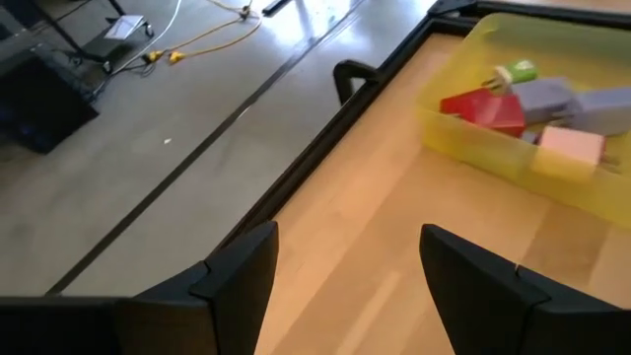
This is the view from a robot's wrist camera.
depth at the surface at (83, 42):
280 centimeters
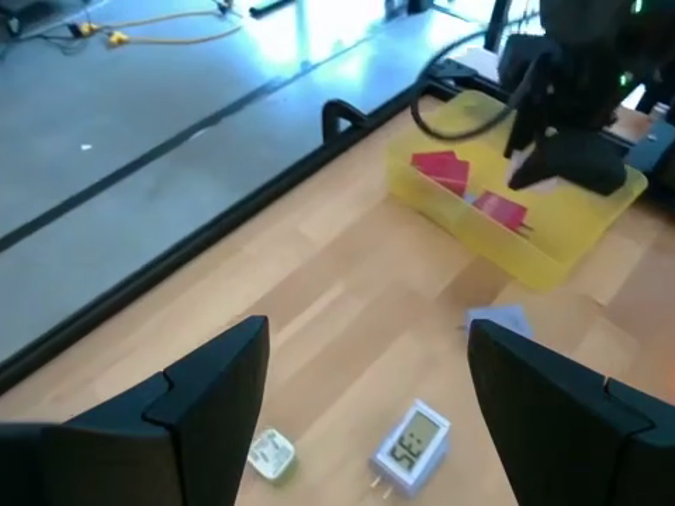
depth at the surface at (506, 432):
9 centimeters
